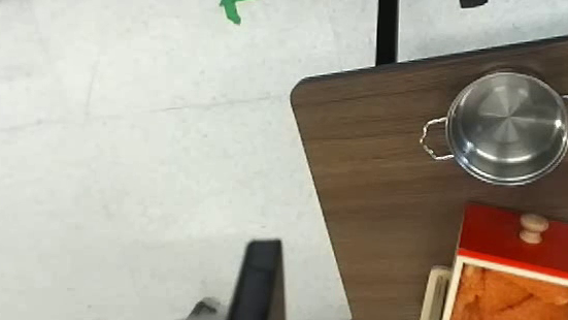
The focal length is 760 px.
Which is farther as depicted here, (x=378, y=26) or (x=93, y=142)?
(x=93, y=142)

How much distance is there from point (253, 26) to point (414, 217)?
94.8cm

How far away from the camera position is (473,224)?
0.662 m

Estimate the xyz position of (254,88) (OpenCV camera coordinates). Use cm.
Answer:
(-6.2, -15.4, 165.5)

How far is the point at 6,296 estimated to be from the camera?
2.193m

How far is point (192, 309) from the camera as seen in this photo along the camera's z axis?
1.999 meters

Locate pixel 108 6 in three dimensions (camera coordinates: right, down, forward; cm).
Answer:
(-37.1, -32.7, 168.2)

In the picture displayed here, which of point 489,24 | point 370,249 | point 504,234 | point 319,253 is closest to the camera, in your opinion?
point 504,234

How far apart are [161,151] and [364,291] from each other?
1.101 m

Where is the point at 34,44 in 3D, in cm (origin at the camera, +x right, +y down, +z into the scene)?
(-55.7, -25.8, 178.6)

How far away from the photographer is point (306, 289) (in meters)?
1.857

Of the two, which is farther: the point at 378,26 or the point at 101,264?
the point at 101,264

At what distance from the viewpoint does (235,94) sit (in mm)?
1677

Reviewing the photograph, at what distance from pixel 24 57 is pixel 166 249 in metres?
0.559

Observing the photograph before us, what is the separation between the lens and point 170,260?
1948mm

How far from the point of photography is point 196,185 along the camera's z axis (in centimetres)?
181.9

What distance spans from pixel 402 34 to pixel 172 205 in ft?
2.403

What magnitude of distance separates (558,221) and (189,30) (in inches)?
44.13

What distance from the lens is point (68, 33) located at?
1744 millimetres

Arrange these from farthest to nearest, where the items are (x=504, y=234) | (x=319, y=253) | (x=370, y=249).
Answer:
(x=319, y=253)
(x=370, y=249)
(x=504, y=234)

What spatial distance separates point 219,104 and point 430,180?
1049 mm

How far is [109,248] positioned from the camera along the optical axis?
6.539 ft

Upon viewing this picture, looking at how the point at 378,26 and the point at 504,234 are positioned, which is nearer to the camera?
the point at 504,234
